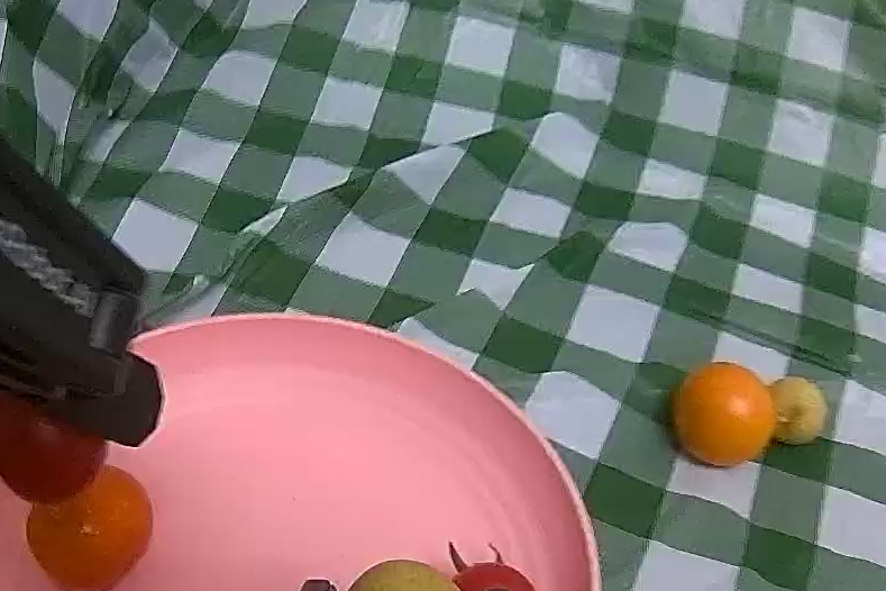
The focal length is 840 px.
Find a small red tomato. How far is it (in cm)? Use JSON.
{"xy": [46, 458], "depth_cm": 16.7}
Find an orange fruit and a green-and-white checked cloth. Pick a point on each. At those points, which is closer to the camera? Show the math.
Orange fruit: pixel (727, 412), depth ≈ 29.2 cm
Green-and-white checked cloth: pixel (595, 27), depth ≈ 43.1 cm
Comparison: 29.2 < 43.1
Closer: orange fruit
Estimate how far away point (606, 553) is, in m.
0.275
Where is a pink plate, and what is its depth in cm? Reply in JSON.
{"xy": [308, 448], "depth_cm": 28.4}
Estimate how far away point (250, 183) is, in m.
0.389
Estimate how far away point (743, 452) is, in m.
0.295
